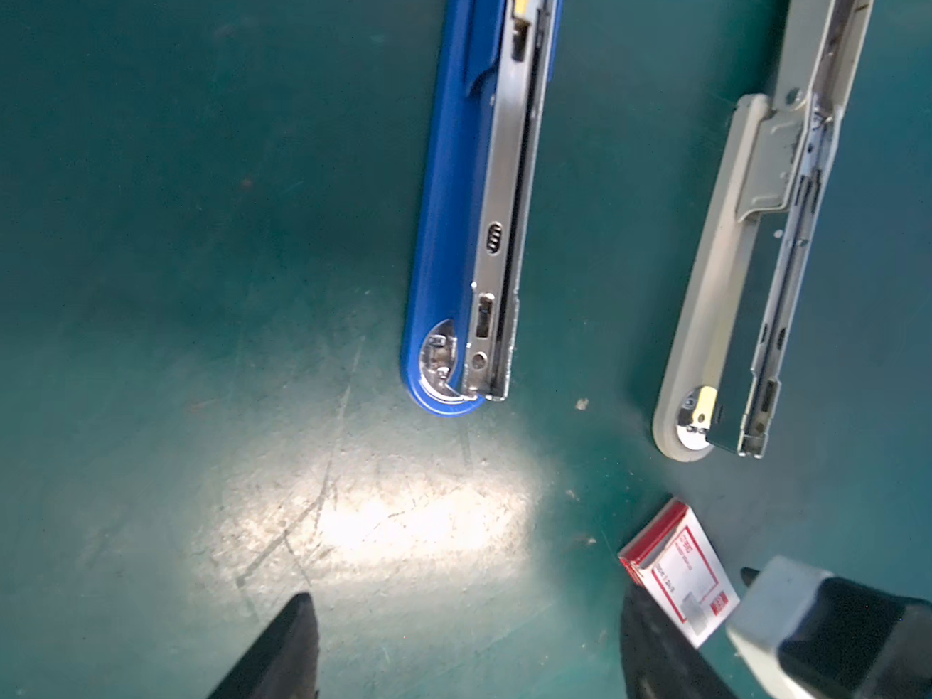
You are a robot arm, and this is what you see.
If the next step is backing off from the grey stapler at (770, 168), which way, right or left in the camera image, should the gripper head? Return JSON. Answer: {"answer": "left"}
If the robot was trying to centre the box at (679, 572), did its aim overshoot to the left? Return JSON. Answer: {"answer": "yes"}
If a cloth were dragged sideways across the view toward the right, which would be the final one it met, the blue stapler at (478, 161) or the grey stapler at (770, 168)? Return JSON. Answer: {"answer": "the grey stapler"}
